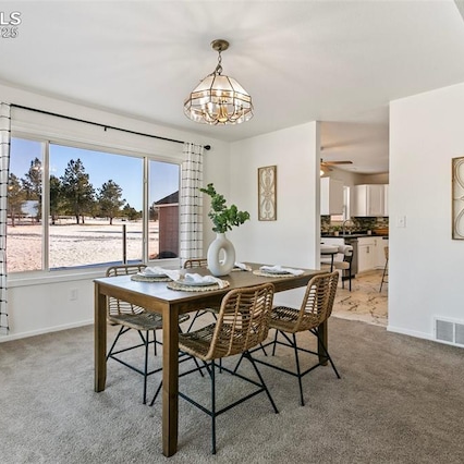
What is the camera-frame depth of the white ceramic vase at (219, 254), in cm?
244.7
